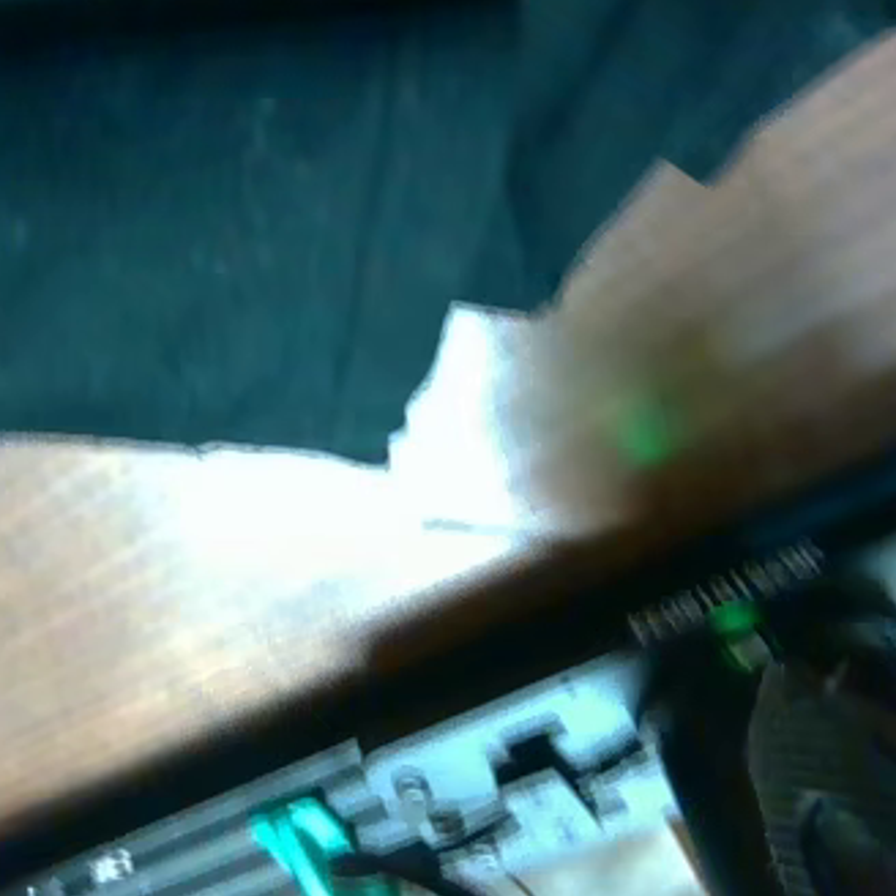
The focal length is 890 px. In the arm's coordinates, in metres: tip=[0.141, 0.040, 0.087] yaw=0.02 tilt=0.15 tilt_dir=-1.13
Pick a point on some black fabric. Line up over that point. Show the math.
Black fabric: at (47, 178)
Going straight down, the gripper lands at: (321, 344)
Error right in the image ≈ -0.045 m
Error up in the image ≈ 0.034 m
Image right, in the arm's axes = (cos(yaw), sin(yaw)) = (cos(0.02), sin(0.02)) = (1.000, 0.020)
Image up, in the arm's axes = (-sin(yaw), cos(yaw)) = (-0.020, 1.000)
Move = error right · image right + error up · image up = -0.045 · (1.000, 0.020) + 0.034 · (-0.020, 1.000) = (-0.046, 0.033) m
Goal = tip + move = (0.141, 0.040) + (-0.046, 0.033) = (0.095, 0.073) m
Distance to move = √((-0.046)² + 0.033²) = 0.057 m
Lined up already (within 0.02 m)? 0.057 ≥ 0.02, so no
